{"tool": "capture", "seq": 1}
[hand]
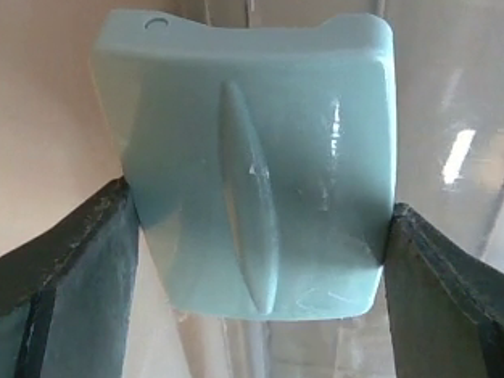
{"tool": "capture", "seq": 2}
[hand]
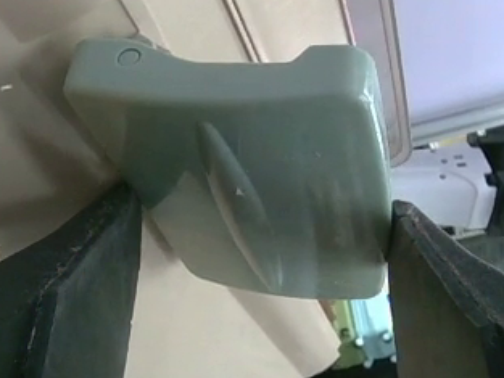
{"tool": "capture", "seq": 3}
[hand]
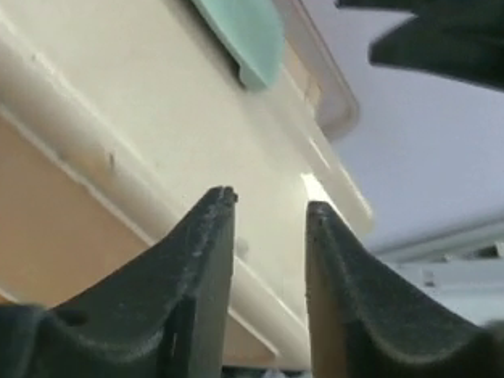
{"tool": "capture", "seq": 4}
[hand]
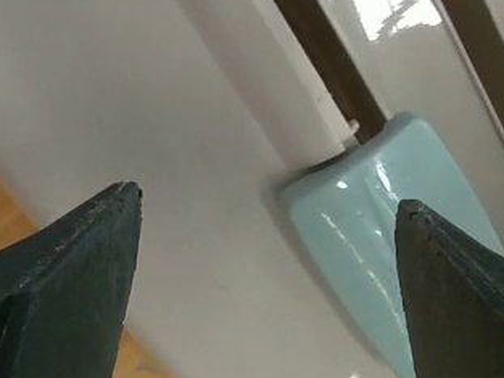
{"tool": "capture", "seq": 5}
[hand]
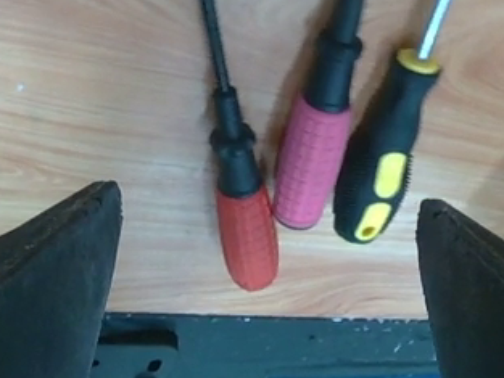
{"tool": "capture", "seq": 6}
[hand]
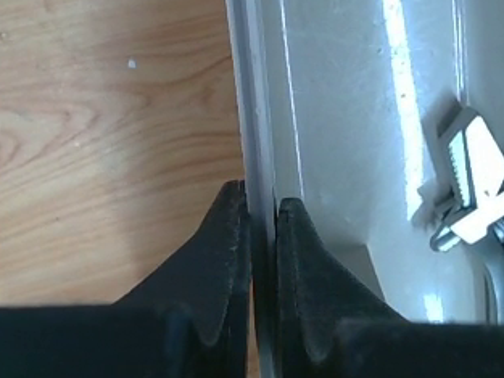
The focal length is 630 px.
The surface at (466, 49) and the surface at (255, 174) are 13 cm apart.
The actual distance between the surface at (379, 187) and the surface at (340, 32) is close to 6 cm.
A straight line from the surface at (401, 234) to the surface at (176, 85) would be 10 cm long.
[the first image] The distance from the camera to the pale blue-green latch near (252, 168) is 12 cm.
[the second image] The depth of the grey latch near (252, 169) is 13 cm.
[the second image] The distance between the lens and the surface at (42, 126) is 13 cm.
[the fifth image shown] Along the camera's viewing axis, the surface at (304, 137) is 22 cm out.
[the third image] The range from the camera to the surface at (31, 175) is 25 cm.
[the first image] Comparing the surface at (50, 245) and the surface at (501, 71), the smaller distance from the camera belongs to the surface at (50, 245).
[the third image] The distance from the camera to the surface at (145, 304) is 8 cm.
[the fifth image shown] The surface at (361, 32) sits 21 cm from the camera.
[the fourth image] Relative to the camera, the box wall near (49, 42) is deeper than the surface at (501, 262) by 8 cm.
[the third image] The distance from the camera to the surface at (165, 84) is 26 cm.
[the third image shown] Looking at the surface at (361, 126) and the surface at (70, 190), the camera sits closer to the surface at (70, 190).
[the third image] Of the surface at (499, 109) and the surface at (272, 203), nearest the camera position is the surface at (272, 203).
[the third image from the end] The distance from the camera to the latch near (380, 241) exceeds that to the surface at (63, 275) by 10 cm.
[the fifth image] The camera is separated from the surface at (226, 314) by 32 cm.
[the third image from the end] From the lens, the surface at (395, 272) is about 21 cm away.
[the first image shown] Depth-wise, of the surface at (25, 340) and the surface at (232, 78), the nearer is the surface at (25, 340).
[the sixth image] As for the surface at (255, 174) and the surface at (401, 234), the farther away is the surface at (401, 234).
